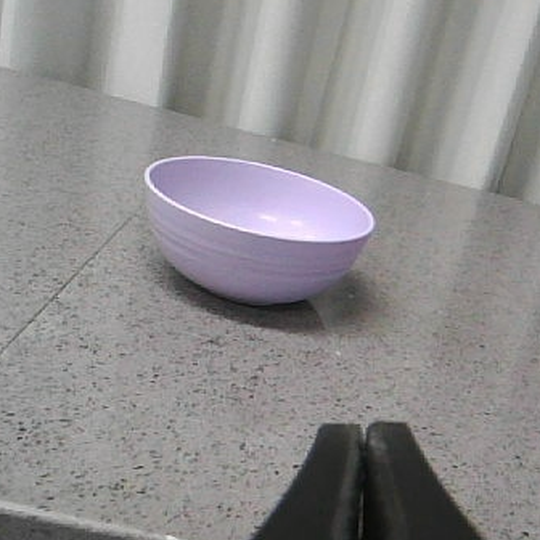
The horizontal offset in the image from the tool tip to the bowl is 1.6 in left.
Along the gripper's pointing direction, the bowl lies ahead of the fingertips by 11.7 in.
